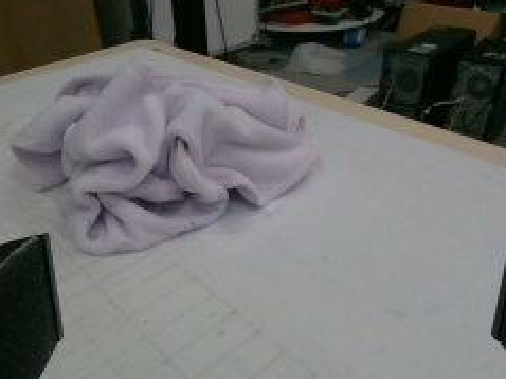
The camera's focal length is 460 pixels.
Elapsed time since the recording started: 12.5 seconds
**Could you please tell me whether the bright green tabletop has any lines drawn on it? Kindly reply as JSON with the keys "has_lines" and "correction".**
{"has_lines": true, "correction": "The tabletop is white or pale grey, not bright green."}

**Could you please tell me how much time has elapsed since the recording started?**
The elapsed time since the recording started is 12.5 seconds.

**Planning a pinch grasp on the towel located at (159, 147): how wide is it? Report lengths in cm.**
about 12.0 centimetres

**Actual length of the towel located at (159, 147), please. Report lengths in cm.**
about 21.2 centimetres

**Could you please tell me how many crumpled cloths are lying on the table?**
There is one crumpled cloth on the table.

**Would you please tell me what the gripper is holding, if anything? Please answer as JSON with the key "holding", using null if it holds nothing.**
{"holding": null}

